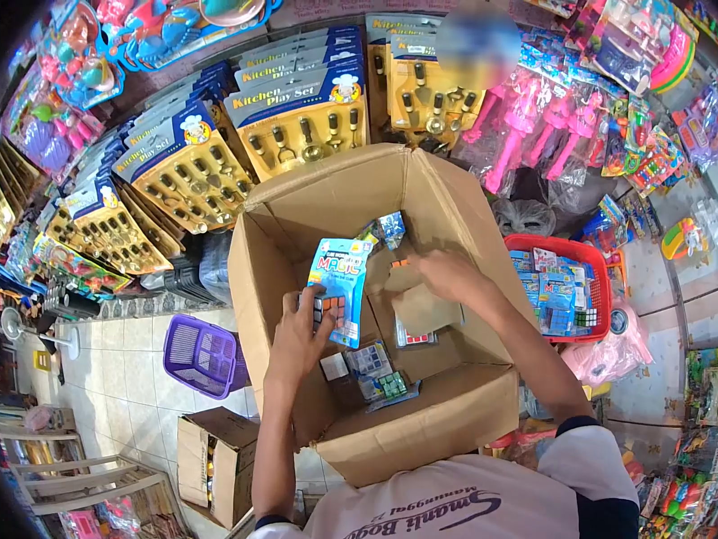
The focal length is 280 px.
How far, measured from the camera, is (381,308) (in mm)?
706

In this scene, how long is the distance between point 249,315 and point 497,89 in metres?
0.77

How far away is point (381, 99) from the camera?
2.214ft

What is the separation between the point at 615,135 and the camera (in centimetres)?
46.6

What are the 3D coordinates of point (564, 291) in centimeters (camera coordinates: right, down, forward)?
(54.4, 5.5, 58.3)

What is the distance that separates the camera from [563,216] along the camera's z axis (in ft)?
3.27

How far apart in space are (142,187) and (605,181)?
164.8cm

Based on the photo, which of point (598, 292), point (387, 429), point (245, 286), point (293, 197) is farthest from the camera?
point (598, 292)

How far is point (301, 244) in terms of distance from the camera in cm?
72.4

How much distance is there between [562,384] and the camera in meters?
0.27

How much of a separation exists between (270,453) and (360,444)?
0.438ft

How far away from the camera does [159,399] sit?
4.684 feet

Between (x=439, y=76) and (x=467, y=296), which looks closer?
(x=467, y=296)

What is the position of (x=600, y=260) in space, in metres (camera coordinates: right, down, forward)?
(0.745, -0.034, 0.610)

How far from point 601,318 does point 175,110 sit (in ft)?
4.18

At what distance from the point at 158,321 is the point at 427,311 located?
6.535 feet

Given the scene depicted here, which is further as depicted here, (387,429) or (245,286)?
(245,286)

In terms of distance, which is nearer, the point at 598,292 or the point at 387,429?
the point at 387,429

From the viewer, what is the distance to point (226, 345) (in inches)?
47.09

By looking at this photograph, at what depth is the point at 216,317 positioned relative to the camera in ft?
4.90

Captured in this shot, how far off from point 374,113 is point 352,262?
560 mm

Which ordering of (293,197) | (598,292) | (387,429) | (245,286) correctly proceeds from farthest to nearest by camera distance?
(598,292)
(293,197)
(245,286)
(387,429)

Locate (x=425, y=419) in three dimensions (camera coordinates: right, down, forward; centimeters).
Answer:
(9.4, 21.7, 34.8)
